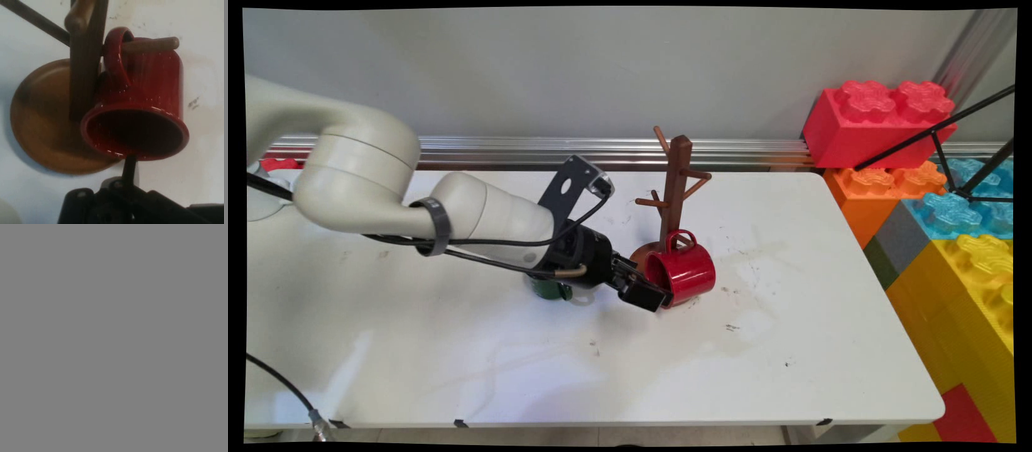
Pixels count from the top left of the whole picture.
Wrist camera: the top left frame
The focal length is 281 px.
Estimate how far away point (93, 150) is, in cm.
31.4
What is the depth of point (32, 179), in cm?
29.4
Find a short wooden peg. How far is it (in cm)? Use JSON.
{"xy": [156, 44], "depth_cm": 21.4}
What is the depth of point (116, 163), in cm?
32.2
